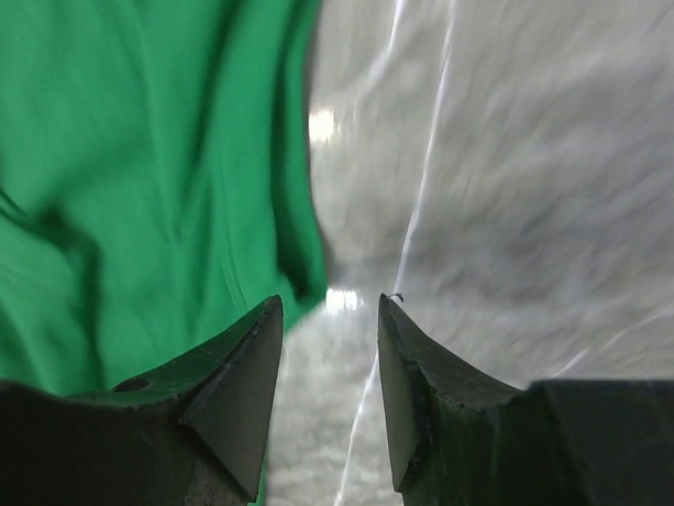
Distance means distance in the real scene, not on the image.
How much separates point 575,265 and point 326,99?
0.398ft

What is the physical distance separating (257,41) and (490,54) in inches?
3.54

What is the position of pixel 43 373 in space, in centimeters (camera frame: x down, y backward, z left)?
(6.1, -21.8, 14.8)

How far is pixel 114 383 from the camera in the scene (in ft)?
0.73

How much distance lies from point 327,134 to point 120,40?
0.306ft

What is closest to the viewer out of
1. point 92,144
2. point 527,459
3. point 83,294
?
point 527,459

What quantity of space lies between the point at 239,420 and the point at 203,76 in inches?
5.55

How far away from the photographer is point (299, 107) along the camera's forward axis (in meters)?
0.18

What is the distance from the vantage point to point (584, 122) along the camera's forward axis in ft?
0.52

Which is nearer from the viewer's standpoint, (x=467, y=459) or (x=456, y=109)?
(x=467, y=459)

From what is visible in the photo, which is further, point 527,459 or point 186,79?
point 186,79

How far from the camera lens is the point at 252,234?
7.48 inches

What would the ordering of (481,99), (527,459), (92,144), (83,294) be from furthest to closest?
(83,294) > (92,144) > (481,99) > (527,459)

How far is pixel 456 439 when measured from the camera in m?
0.05

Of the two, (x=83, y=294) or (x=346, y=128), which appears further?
(x=83, y=294)

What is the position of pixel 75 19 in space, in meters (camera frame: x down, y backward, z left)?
(-0.098, -0.182, 0.110)

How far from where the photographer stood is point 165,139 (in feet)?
0.59

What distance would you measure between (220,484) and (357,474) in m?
0.16

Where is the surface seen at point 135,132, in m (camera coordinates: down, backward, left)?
(-0.050, -0.180, 0.084)

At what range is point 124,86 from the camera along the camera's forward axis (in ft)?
0.58

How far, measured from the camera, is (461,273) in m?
0.18

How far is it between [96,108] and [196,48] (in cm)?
5.0

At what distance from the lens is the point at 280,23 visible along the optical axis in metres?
0.17
